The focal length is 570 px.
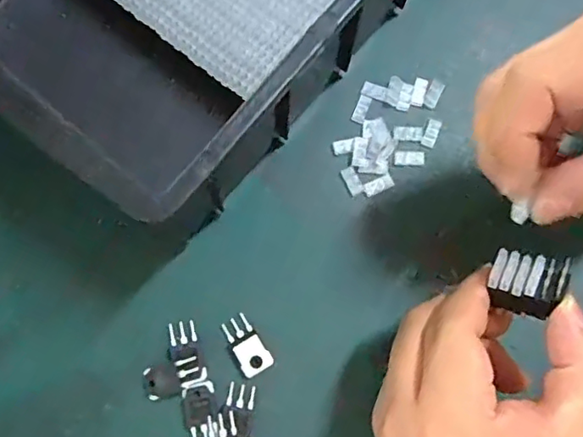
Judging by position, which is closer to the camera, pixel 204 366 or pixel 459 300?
pixel 459 300

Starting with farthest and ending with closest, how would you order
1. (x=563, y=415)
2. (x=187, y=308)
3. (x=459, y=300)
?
1. (x=187, y=308)
2. (x=459, y=300)
3. (x=563, y=415)

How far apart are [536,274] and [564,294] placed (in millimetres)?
13

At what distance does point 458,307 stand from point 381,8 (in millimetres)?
191

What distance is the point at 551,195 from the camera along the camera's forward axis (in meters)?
0.228

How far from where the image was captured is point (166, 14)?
1.003 ft

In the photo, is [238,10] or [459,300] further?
[238,10]

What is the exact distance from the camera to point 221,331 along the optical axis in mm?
292

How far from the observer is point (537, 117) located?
0.686 ft

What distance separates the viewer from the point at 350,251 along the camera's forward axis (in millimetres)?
309

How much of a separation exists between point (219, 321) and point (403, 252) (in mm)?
104

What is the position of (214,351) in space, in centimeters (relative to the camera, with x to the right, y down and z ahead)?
(-3.9, 6.7, 28.9)

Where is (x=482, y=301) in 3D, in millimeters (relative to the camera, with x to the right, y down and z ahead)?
(79, 34, 240)

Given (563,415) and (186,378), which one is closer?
(563,415)

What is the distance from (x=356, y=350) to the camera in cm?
29.3

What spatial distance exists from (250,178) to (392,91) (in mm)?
95

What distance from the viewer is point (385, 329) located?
0.971 ft

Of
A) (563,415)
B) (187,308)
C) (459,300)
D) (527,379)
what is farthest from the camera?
(187,308)

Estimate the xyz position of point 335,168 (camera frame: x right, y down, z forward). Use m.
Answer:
(0.025, -0.027, 0.318)

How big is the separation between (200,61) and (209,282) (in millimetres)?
117

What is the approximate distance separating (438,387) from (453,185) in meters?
0.132

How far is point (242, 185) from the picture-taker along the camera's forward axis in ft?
1.038

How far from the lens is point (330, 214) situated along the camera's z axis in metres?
0.314
